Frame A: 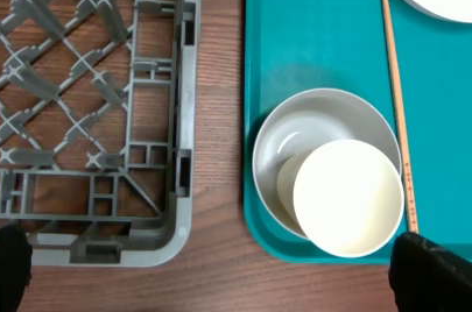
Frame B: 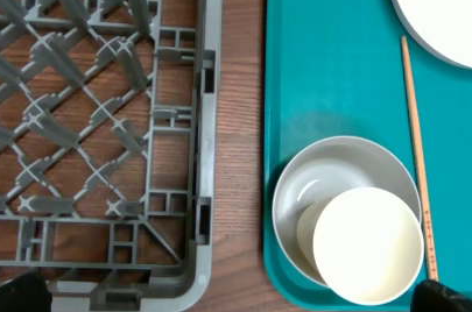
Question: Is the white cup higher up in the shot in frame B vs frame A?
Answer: No.

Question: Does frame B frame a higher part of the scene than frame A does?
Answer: Yes.

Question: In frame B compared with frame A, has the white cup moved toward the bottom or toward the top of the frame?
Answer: Toward the bottom.

